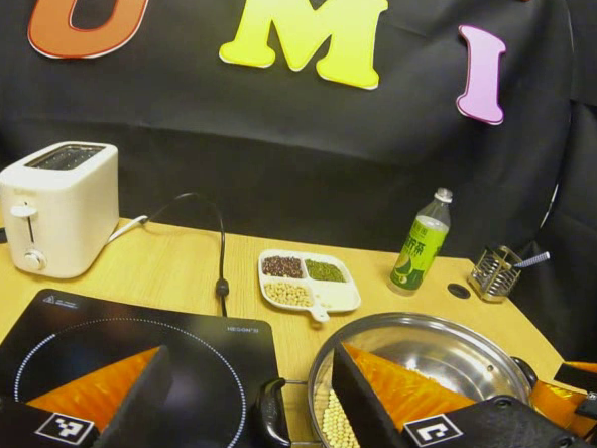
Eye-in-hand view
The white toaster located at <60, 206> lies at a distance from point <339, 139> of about 54 cm.
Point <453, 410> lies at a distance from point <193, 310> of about 35 cm.
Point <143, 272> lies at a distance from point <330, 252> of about 32 cm.
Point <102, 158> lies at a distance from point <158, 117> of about 21 cm.
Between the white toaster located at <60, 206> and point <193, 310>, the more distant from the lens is point <193, 310>.
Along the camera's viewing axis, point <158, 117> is 57 cm out.
